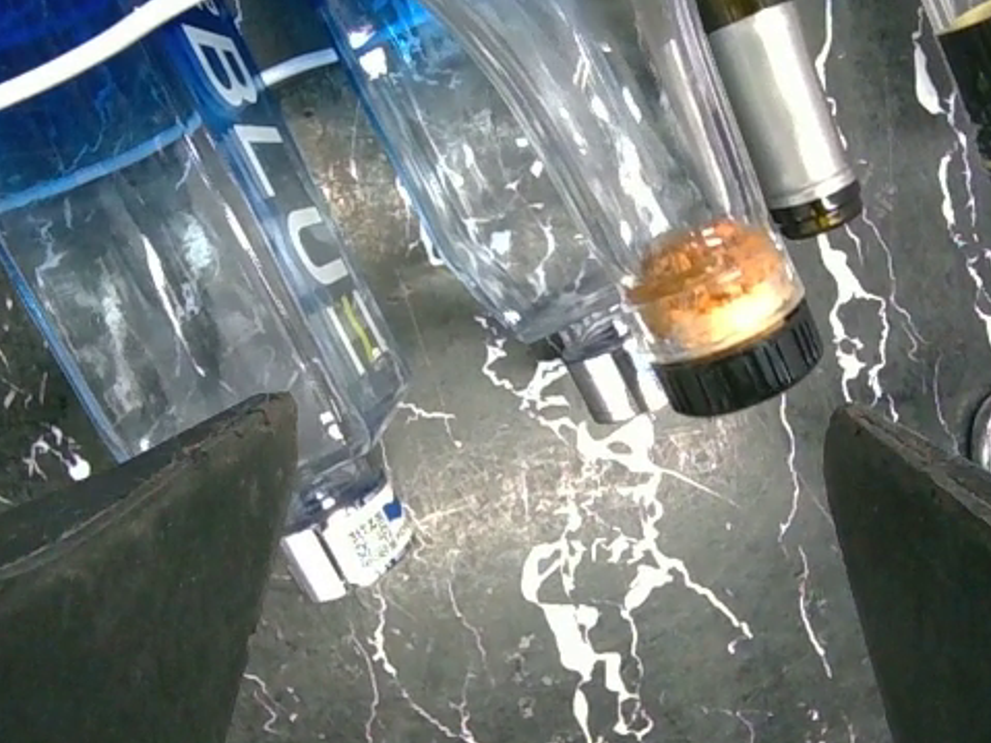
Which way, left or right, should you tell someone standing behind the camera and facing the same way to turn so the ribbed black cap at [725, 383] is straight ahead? right
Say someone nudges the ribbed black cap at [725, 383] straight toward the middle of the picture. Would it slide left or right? left
